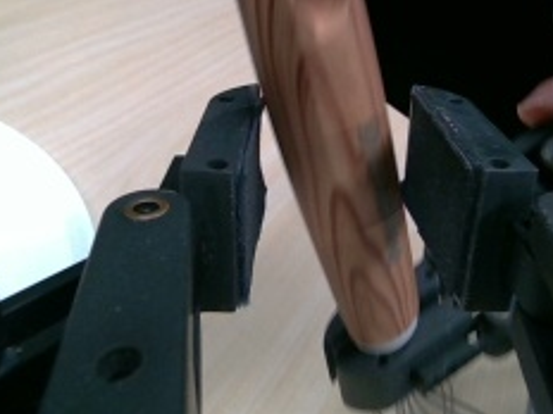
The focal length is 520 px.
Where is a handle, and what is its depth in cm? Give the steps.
Pixel: (322, 60)
Edge pixels: (268, 104), (379, 77)
Apparent span = sqrt((379 - 268)^2 + (104 - 77)^2) = 114 px
True span ≈ 2.1 cm
Depth = focal length * true span / apparent span = 520 * 2.1 / 114 = 9.6 cm
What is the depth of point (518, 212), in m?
0.08
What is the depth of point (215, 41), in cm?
44.3
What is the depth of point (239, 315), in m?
0.27
